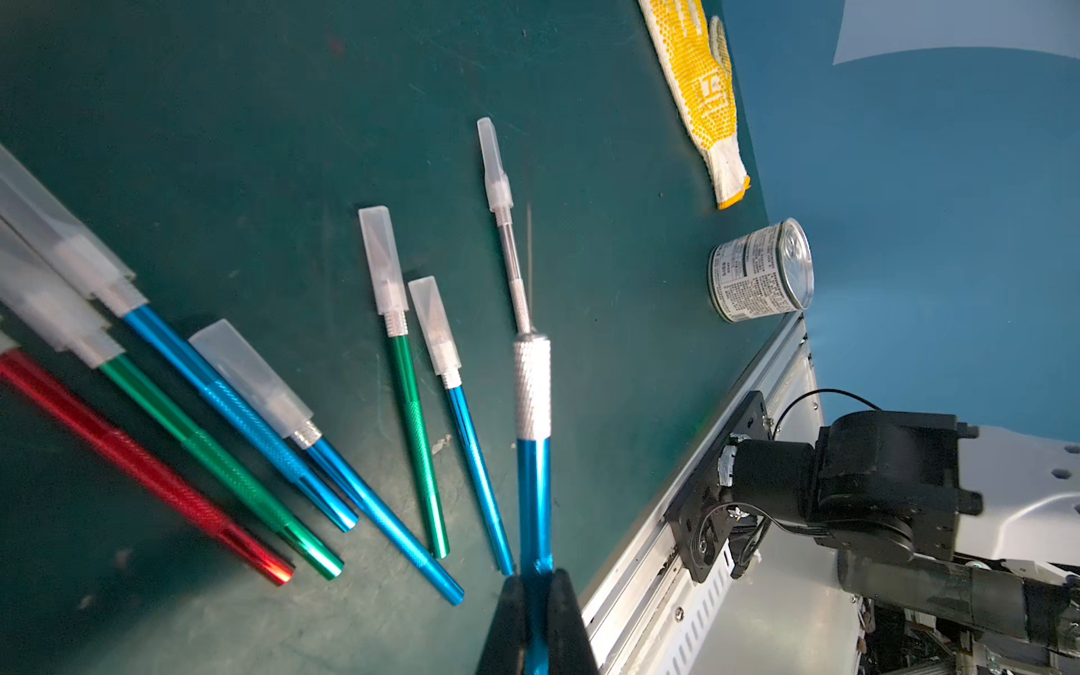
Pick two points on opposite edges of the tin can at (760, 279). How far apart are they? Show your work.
Real span ≈ 6.9 cm
Opposite edges: (753, 233), (767, 315)
Span in the image = sqrt((767 - 753)^2 + (315 - 233)^2) = 83 px
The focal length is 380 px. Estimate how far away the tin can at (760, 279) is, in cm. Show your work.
Depth = focal length * real span / span in the image = 380 * 6.9 / 83 = 31.6 cm
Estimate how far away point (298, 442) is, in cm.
13.3
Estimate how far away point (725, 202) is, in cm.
36.3
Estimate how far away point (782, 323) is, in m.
0.467
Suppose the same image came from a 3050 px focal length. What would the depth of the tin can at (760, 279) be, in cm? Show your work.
Depth = focal length * real span / span in the image = 3050 * 6.9 / 83 = 253.6 cm
